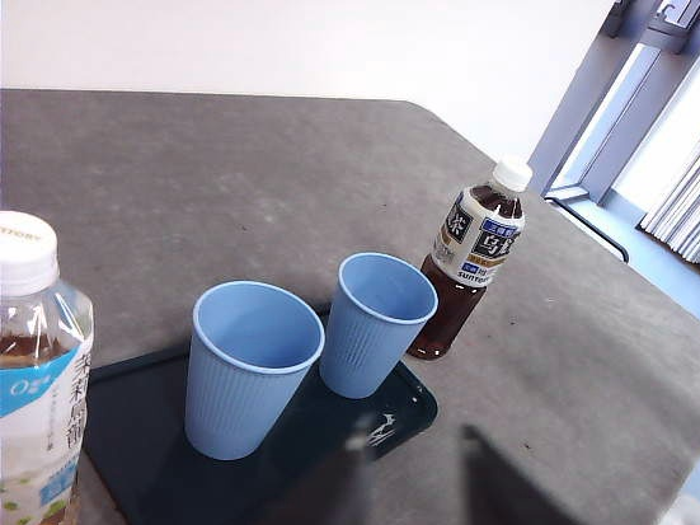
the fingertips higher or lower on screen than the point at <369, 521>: higher
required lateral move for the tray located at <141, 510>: left
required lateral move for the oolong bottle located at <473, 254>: right
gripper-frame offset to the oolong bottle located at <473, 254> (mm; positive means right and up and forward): (49, -65, 388)
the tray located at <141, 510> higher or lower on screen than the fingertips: lower
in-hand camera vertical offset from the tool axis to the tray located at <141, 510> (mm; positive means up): -177
